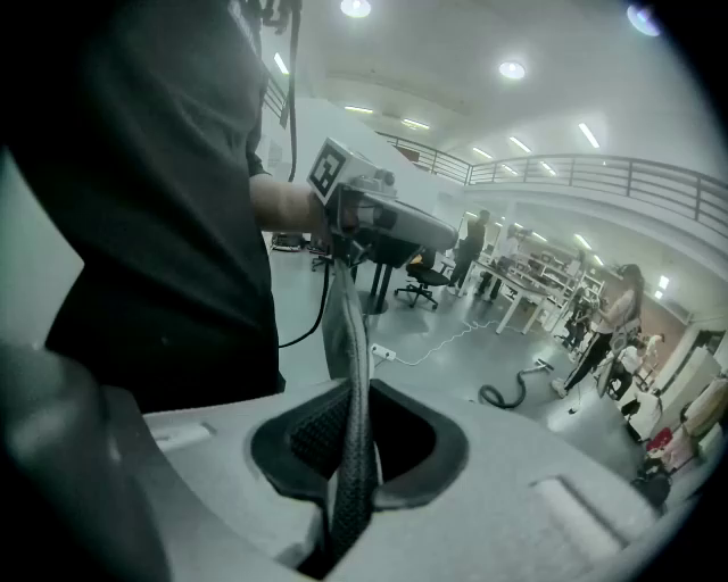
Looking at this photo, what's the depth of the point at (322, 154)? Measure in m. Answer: Looks like 0.17 m.
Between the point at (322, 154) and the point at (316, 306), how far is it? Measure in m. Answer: About 1.90 m, straight-line.
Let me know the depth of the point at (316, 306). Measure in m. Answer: Around 1.96 m.
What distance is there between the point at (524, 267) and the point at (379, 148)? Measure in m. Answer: My estimate is 4.35 m.
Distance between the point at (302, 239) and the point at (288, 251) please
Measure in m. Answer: Just about 0.42 m.
